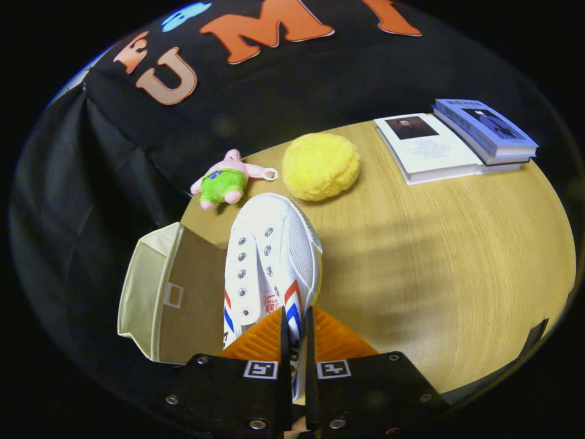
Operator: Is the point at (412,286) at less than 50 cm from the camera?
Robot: Yes.
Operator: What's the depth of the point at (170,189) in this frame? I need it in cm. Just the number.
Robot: 98.6
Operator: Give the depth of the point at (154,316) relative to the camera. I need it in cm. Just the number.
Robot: 18.7
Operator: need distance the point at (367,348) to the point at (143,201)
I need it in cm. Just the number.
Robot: 114.9
